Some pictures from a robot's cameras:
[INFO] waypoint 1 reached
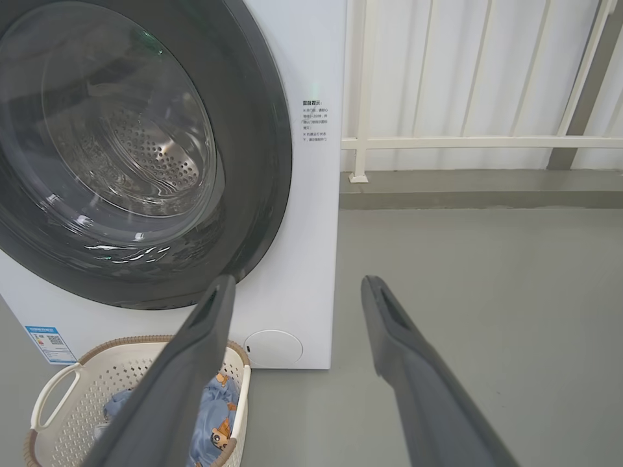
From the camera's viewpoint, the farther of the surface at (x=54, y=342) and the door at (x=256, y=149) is the surface at (x=54, y=342).
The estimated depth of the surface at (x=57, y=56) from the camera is 0.341m.
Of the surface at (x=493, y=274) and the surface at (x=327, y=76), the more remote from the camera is the surface at (x=493, y=274).
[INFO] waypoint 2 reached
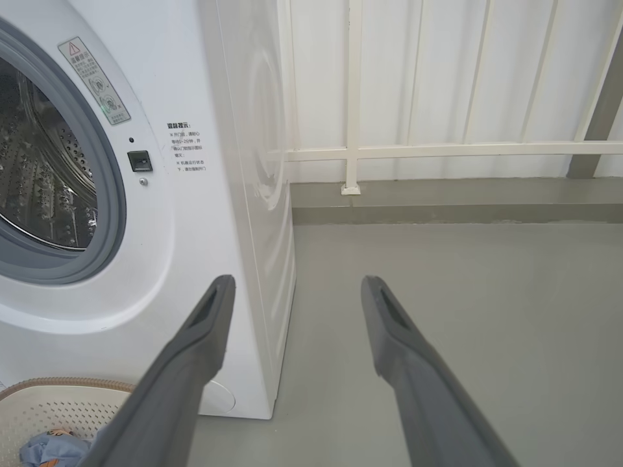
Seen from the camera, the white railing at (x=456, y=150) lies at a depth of 1.065m.
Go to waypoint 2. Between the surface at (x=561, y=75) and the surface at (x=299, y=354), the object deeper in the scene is the surface at (x=561, y=75).
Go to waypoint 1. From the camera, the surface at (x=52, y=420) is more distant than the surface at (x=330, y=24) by 0.087m.
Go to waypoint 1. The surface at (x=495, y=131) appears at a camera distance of 1.230m.
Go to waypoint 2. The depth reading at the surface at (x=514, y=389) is 0.570m.
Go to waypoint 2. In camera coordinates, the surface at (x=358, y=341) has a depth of 0.673m.
